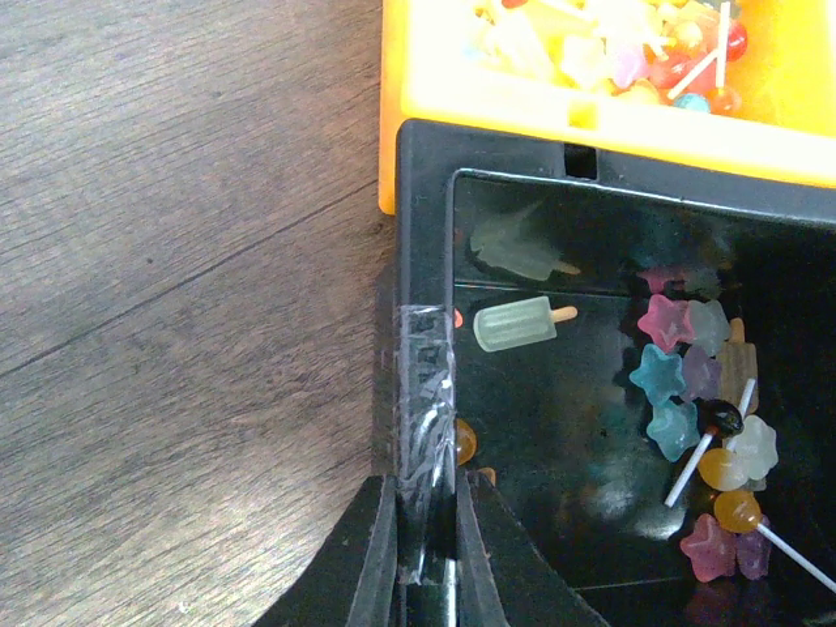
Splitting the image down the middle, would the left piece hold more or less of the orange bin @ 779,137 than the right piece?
less
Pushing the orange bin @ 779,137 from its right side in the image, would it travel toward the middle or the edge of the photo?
the middle
